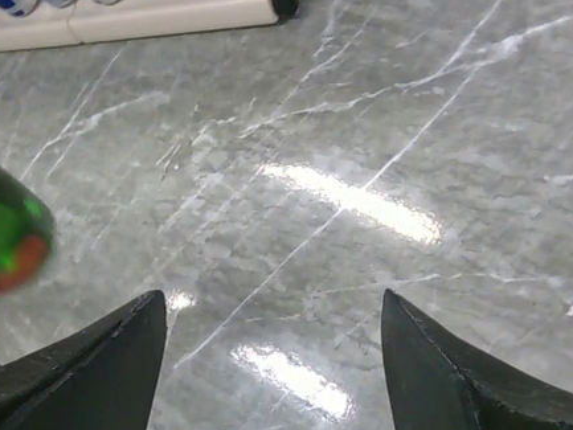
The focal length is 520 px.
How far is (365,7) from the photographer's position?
42.3cm

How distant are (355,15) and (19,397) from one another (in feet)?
1.343

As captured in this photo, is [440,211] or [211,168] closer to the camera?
[440,211]

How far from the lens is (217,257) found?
16.97 inches

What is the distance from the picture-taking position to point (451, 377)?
0.083 meters

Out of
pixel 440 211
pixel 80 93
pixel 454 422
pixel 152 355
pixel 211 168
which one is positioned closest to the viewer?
pixel 454 422

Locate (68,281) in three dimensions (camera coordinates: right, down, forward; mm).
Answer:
(-210, 64, 497)

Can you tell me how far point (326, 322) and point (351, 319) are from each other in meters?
0.019

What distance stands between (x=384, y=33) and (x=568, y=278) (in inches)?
8.86

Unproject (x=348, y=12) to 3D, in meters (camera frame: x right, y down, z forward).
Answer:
(0.051, -0.164, 0.429)

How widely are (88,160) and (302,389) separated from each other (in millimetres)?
311

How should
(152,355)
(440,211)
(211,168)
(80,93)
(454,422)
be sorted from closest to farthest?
(454,422) < (152,355) < (440,211) < (211,168) < (80,93)

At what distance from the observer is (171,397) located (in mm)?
421

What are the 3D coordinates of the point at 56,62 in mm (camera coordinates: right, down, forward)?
(-250, -165, 571)

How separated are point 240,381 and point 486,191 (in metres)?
0.230

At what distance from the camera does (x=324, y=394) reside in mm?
369

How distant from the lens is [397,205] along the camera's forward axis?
37.6cm

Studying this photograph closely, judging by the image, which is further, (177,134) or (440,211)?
(177,134)

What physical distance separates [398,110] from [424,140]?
0.032 m

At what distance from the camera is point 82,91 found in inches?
21.38

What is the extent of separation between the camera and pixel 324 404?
0.367 metres

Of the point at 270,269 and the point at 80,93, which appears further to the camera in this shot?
the point at 80,93

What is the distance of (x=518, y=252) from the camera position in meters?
0.336
